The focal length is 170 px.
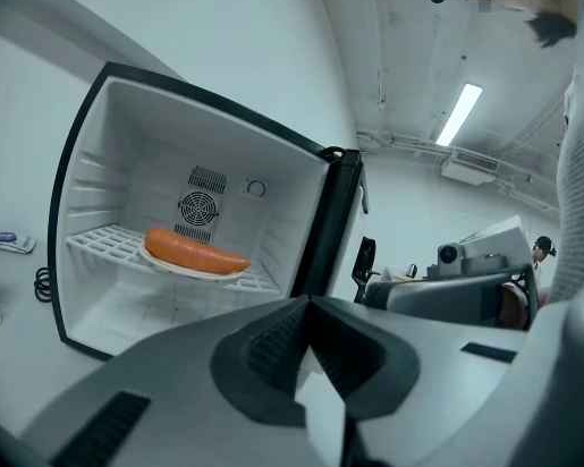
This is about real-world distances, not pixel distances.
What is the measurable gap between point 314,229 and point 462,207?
3973 mm

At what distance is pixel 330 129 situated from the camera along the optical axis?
1690 mm

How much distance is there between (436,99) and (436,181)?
1758 mm

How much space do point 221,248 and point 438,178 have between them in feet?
13.100

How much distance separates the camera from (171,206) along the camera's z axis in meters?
0.373

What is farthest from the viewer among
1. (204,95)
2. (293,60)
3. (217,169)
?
(293,60)

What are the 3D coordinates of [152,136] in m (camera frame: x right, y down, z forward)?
(-0.341, -0.219, 0.311)

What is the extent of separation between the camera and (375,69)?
1411 mm

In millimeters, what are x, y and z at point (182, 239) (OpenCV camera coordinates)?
(-172, 13, 248)

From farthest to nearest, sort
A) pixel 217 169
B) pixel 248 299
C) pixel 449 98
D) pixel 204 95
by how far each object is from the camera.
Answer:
pixel 449 98
pixel 248 299
pixel 217 169
pixel 204 95

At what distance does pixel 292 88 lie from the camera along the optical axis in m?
0.971

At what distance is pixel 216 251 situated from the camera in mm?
269

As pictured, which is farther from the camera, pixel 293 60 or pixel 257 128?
pixel 293 60

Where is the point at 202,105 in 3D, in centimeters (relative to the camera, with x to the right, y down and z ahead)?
(-12.7, -16.9, 18.3)

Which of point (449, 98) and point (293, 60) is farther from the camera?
point (449, 98)

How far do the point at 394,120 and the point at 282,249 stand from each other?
313.5 cm

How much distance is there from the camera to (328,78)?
4.388 ft

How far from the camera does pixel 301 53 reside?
92.6cm

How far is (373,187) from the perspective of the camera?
3.126m

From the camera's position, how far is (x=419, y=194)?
9.167 ft

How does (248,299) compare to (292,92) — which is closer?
(248,299)

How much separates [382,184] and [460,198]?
169.4 cm

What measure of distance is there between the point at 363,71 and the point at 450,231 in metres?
3.176
